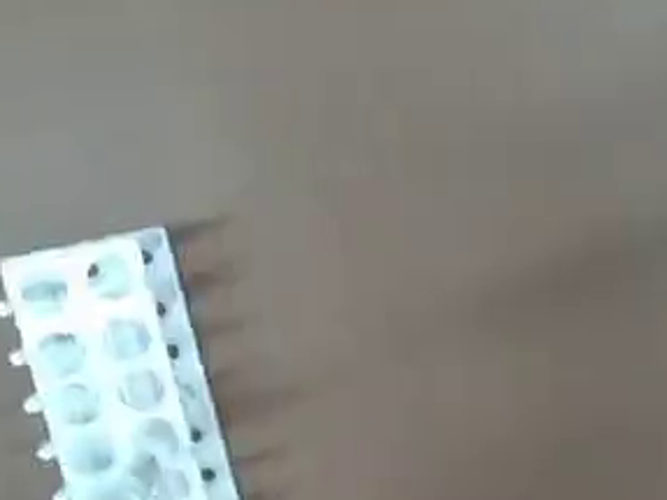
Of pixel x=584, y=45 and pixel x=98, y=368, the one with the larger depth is pixel x=584, y=45.
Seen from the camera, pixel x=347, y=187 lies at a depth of 571 millimeters.
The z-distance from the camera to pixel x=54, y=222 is 570 millimeters.
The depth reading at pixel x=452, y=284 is 578 millimeters.
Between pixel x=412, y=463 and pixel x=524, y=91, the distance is 251 millimeters.
